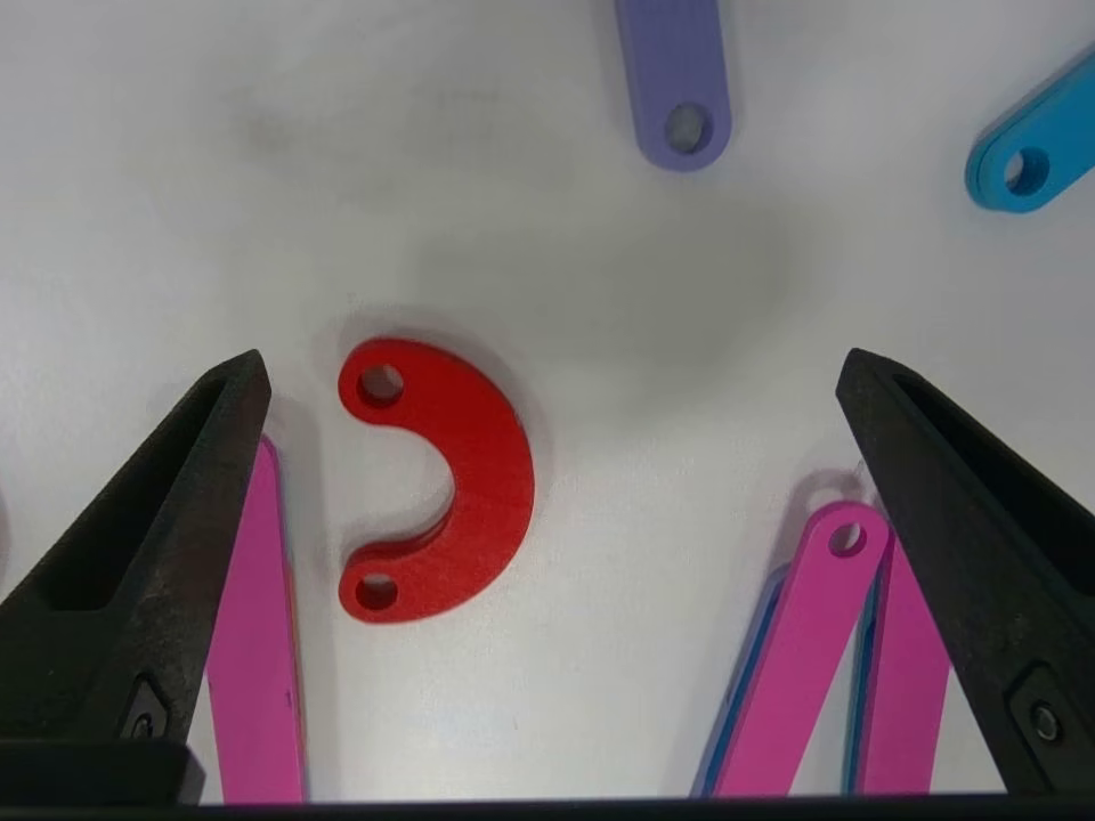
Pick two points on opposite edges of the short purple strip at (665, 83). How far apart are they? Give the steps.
Actual span ≈ 1.9 cm
Opposite edges: (629, 89), (727, 75)
Span in pixels = sqrt((727 - 629)^2 + (89 - 75)^2) = 99 px
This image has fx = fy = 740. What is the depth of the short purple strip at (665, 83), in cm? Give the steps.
Depth = focal length * actual span / span in pixels = 740 * 1.9 / 99 = 14.2 cm
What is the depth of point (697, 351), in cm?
16.8
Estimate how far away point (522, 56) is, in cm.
14.6
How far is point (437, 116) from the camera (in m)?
0.148
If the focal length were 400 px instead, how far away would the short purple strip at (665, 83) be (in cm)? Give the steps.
Depth = focal length * actual span / span in pixels = 400 * 1.9 / 99 = 7.7 cm
